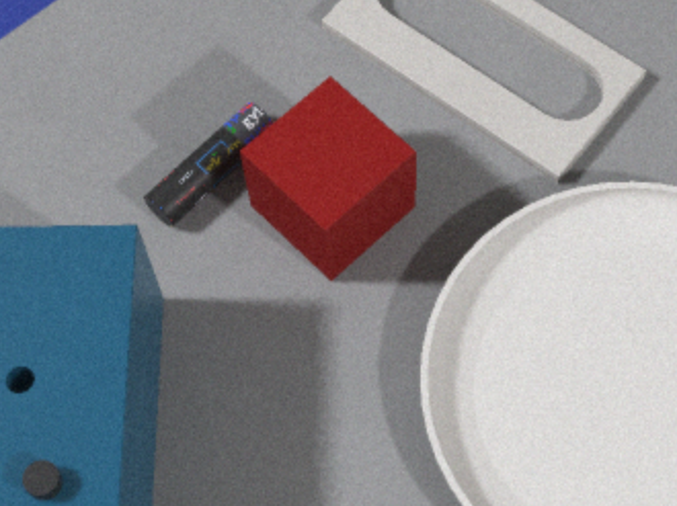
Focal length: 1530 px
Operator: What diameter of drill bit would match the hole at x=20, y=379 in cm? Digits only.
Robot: 1
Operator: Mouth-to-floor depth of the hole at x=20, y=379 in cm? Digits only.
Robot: 2
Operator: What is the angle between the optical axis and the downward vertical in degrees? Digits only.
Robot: 25
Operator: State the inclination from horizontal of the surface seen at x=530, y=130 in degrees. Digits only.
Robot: 0
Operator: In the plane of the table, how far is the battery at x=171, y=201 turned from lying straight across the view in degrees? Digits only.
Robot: 46
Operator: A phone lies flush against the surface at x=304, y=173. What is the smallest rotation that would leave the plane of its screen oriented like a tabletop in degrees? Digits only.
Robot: 0
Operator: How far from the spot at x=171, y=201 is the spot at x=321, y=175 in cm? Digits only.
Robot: 8
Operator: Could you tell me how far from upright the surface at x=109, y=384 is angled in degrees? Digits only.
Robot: 90
